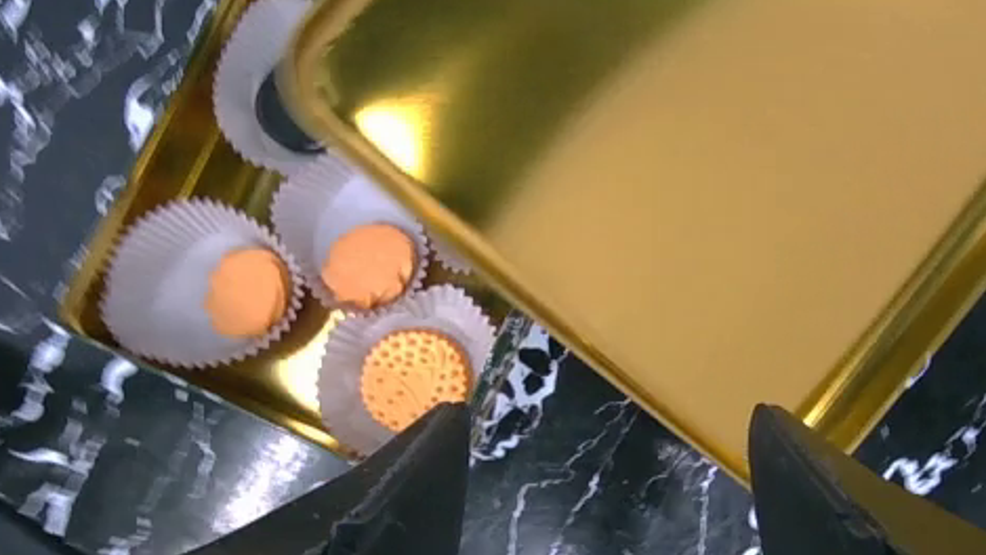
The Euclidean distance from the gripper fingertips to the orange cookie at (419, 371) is 22.5 cm.
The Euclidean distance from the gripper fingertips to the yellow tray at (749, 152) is 10.2 cm.
